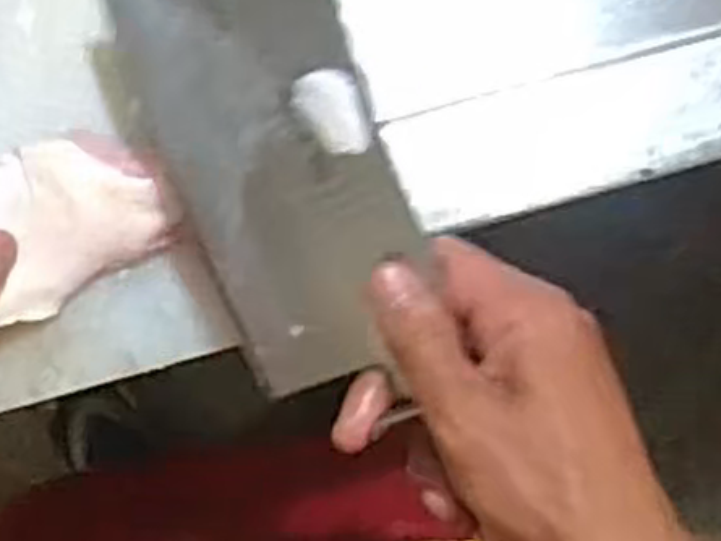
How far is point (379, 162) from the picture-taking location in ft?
1.41

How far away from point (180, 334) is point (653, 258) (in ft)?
2.86

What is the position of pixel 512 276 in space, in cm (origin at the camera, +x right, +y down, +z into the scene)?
(5.1, 0.2, 41.0)

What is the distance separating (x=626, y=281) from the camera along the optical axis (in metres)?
1.29

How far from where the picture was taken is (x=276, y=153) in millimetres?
433

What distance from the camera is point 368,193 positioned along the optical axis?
43.2cm

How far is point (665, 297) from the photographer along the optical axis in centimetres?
128.1

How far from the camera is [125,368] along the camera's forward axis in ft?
1.61

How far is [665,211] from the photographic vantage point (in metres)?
1.27

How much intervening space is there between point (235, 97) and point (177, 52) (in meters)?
0.03

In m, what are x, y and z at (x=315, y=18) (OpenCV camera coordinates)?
(-0.015, -0.084, 0.412)

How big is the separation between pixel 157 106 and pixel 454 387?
0.15 m

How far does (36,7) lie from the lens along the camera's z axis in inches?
19.13

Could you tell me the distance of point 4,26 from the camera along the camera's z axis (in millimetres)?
484

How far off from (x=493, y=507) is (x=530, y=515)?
0.041ft

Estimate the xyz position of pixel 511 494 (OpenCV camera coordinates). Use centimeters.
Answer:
(4.7, 7.0, 38.1)
